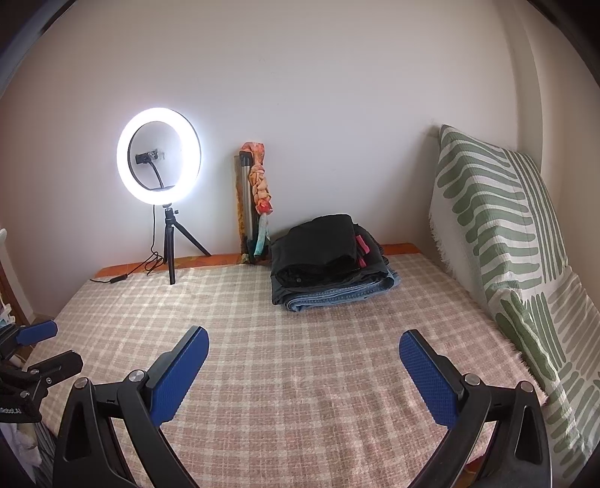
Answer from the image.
**Question:** What is the distance between the camera and the small black tripod at pixel x=171, y=247?
[A] 9.7 in
[B] 22.2 in
[C] 6.4 in
[D] 14.7 in
**Answer:** B

**Question:** Tell me whether pixel x=441, y=342 is closer to the camera than the green-and-white patterned cushion at pixel x=498, y=239.
[A] No
[B] Yes
**Answer:** B

**Question:** Please compare the pink-and-cream checked blanket at pixel x=300, y=356 and pixel x=266, y=397 and say which is nearer to the camera.
[A] the pink-and-cream checked blanket at pixel x=300, y=356
[B] pixel x=266, y=397
**Answer:** B

